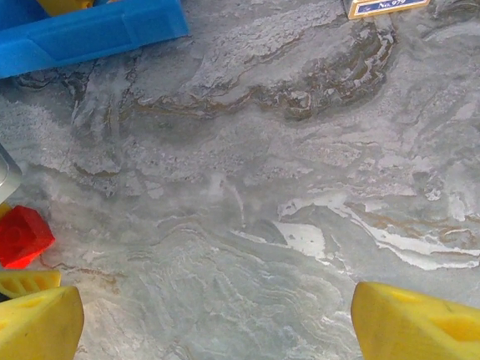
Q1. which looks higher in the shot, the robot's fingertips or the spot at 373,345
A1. The robot's fingertips.

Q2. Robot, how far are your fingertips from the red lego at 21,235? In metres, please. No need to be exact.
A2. 0.19 metres.

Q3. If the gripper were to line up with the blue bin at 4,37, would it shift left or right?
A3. Left.

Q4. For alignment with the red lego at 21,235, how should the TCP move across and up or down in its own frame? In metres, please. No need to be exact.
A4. 0.13 metres to the left and 0.06 metres down.

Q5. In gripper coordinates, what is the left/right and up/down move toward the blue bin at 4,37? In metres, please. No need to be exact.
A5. 0.15 metres to the left and 0.06 metres up.

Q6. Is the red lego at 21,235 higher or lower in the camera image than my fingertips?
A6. Higher.

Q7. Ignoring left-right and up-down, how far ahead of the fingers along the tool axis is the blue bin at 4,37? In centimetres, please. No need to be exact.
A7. 19 centimetres.

